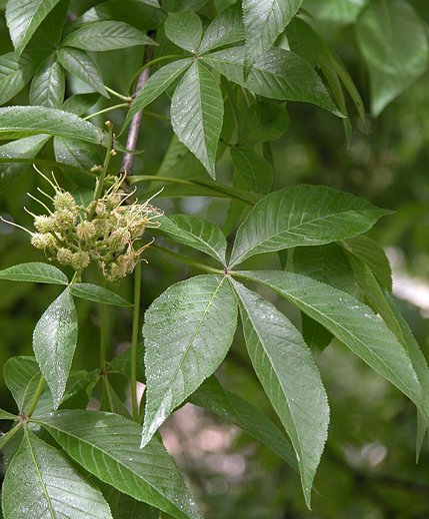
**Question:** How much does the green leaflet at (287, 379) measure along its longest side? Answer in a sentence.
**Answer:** I'd put the green leaflet at (287, 379) at 11.7 cm.

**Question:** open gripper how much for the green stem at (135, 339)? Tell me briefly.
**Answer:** Around 0.3 cm across.

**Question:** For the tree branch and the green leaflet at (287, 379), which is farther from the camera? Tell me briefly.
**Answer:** The tree branch.

